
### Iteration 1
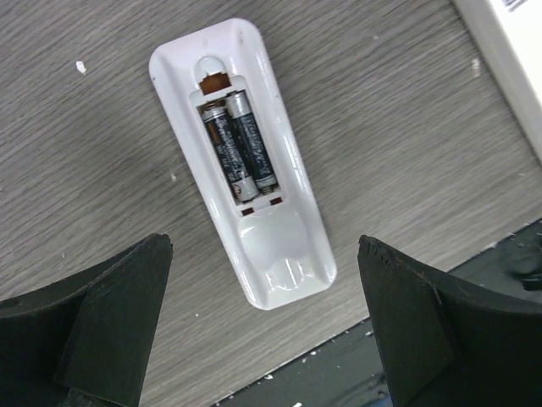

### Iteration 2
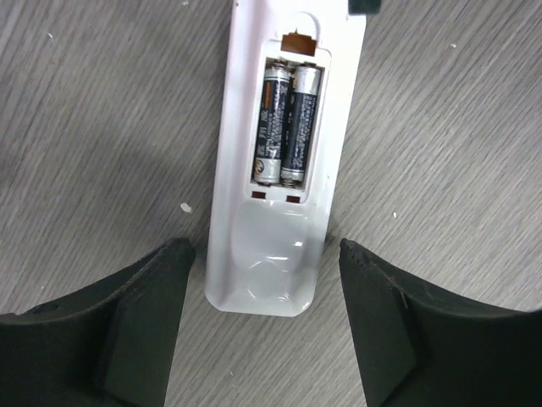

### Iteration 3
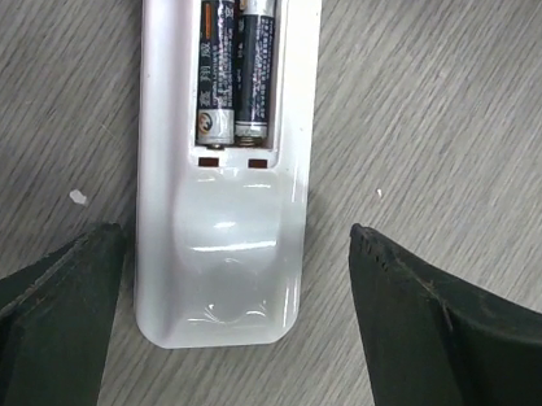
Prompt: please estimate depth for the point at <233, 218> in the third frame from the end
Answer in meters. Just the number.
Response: 0.154

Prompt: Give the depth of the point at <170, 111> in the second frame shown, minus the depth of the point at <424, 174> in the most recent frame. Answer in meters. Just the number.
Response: -0.040

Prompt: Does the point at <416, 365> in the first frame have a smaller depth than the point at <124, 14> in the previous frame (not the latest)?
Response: yes

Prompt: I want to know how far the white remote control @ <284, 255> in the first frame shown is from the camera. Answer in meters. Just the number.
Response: 0.164

